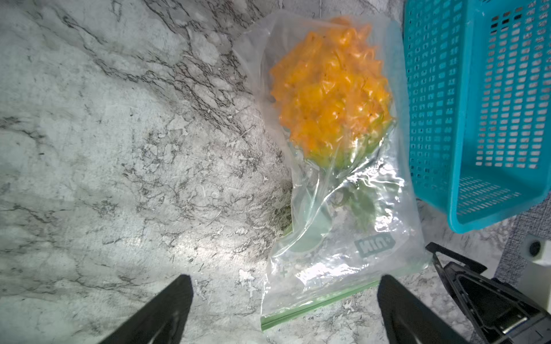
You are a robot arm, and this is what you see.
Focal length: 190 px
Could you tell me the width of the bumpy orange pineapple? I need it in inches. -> About 3.9 inches across.
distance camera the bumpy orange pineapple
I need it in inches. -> It's 6.4 inches away.
